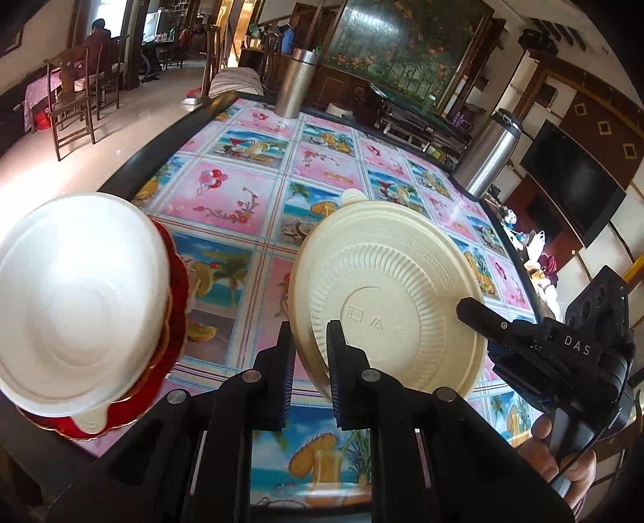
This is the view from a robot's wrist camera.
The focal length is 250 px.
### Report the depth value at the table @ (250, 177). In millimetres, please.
341

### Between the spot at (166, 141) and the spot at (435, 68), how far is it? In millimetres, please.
3692

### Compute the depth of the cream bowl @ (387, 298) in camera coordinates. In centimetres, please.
18.1

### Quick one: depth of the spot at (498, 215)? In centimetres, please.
196.6

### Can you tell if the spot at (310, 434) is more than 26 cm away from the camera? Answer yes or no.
No.

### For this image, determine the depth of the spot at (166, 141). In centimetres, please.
34.6

